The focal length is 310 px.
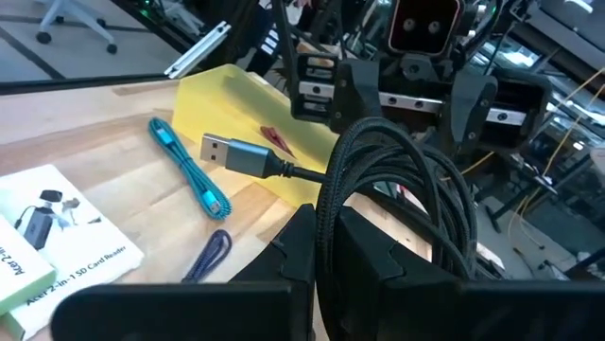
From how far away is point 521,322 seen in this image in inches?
1.43

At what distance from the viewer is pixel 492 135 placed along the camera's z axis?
0.239 metres

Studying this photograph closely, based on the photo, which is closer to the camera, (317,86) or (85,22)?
(317,86)

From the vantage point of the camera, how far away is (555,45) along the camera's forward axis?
12.172 ft

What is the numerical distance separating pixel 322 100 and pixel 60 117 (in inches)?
11.22

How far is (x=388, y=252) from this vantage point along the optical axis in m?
0.070

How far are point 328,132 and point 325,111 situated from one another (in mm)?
292

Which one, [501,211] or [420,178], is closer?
[420,178]

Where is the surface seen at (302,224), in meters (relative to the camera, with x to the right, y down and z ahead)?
(0.000, 0.016, 0.088)

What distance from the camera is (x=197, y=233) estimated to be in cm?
31.0

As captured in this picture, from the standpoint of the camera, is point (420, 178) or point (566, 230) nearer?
point (420, 178)

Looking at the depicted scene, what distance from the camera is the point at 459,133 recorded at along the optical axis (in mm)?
174

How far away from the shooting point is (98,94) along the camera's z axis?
39.3 centimetres

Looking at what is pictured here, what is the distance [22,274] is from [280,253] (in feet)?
0.642

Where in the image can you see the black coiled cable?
(397,180)

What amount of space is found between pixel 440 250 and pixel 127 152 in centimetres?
33.8

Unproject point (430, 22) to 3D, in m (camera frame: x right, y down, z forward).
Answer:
(0.095, -0.107, 0.224)

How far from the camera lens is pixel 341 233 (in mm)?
85
